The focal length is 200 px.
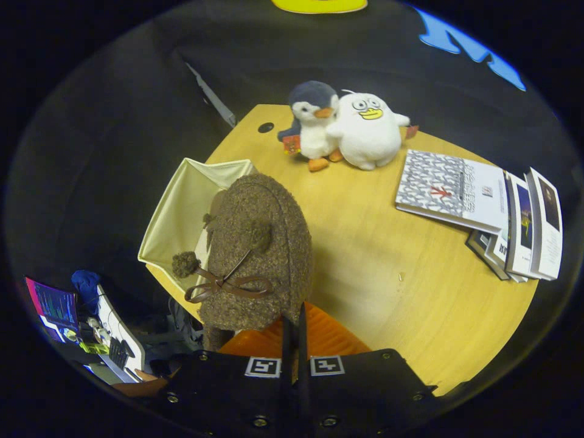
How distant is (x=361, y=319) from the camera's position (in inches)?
12.97

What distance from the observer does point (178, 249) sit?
0.426 meters

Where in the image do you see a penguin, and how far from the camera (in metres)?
(313,121), 0.349 metres

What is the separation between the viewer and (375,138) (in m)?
0.340

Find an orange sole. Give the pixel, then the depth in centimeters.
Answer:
(319, 340), 8.6 centimeters

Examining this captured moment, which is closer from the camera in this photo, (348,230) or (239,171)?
(239,171)

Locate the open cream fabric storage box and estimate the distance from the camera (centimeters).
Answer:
(182, 210), 41.4 centimeters

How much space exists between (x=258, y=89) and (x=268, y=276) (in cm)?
81.9

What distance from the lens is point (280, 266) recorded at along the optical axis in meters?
0.123

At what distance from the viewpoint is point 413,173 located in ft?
1.229

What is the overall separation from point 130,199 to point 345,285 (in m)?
0.934

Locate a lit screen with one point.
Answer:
(55, 304)

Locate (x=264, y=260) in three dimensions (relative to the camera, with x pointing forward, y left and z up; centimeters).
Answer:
(12.6, 1.8, -3.0)

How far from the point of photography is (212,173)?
0.368 metres

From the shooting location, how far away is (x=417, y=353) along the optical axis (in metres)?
0.258

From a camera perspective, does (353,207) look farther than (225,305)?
Yes

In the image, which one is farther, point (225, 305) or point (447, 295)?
point (447, 295)

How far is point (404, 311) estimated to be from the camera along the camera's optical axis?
0.309 meters

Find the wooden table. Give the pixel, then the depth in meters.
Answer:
[386, 274], 0.349 meters

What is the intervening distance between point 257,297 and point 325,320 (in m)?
0.046

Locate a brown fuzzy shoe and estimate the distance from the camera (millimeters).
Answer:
(258, 249), 128 millimeters

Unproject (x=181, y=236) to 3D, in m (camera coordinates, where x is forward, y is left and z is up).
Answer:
(0.428, 0.266, -0.047)

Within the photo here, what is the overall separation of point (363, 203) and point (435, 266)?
22.4cm
